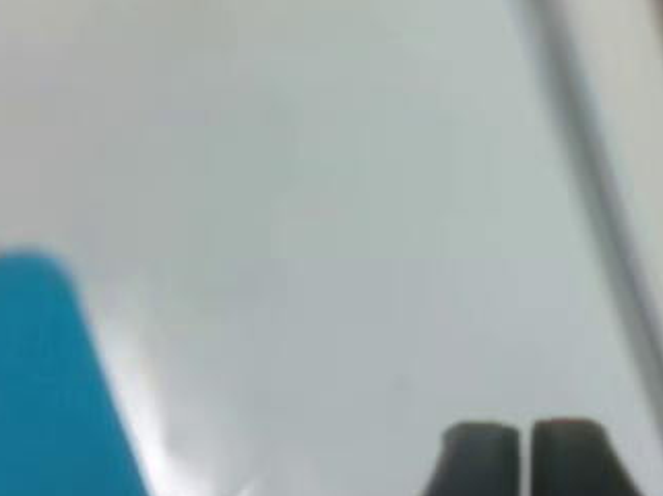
(1) what is distance of point (255, 213) to the camera
Measure in millimeters.
Solution: 313
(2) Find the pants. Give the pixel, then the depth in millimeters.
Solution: Not in the image.
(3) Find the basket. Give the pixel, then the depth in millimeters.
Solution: No basket in this image.
(4) Along the viewing direction, how far away is point (191, 91)? Measure in millimeters.
Solution: 302
(5) Camera-to-whiteboard at (253, 40) range? Measure in millimeters.
Solution: 317
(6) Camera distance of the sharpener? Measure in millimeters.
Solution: Can't see any sharpener.
